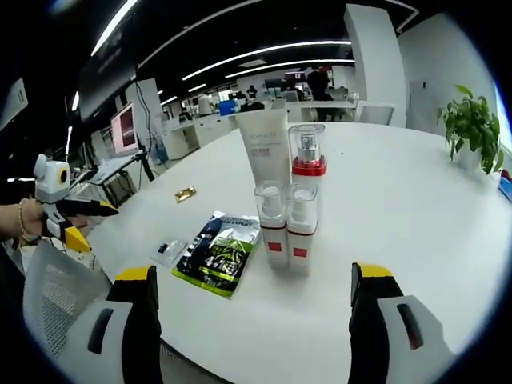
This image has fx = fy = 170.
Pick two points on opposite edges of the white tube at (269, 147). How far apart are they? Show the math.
Physical size ≈ 5.1 cm
Edges: (245, 149), (288, 146)
Apparent size = √((288 − 245)² + (149 − 146)²) = 43 px
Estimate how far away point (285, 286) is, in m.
0.188
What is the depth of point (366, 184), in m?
0.329
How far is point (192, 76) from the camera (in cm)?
422.7
